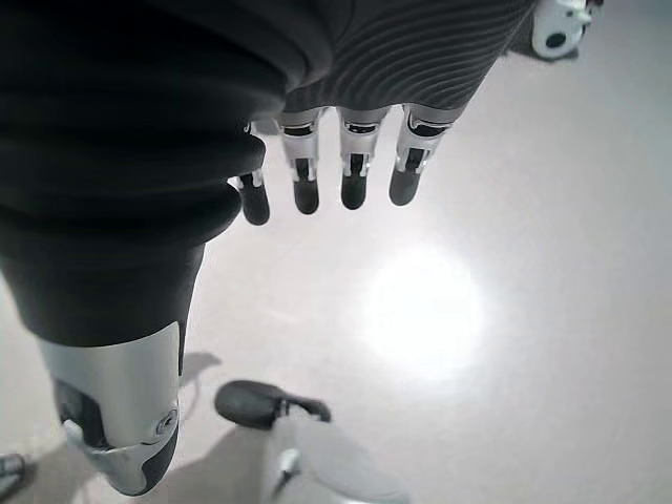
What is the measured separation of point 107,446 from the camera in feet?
0.203

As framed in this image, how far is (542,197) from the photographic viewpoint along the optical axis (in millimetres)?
604

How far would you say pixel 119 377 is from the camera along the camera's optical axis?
57 mm

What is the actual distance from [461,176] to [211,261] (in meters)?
0.492

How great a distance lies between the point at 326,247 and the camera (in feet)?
1.909

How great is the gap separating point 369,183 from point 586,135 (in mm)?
448

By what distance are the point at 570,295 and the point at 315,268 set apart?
17.59 inches

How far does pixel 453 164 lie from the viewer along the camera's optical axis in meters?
0.620

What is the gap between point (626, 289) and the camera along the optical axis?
22.11 inches

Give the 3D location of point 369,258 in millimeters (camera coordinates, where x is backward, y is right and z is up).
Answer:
(-576, 68, -8)

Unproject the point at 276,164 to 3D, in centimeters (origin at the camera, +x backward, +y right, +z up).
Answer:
(-62.3, -10.5, 17.5)

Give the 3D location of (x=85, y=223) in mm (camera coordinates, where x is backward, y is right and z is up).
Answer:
(-44, -33, 4)

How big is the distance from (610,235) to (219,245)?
713mm

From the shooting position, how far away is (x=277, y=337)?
1.793 feet

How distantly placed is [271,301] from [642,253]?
67.2 centimetres

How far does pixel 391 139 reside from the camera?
0.633 metres

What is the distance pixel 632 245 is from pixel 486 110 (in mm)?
366

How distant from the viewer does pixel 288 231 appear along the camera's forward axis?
1.936ft
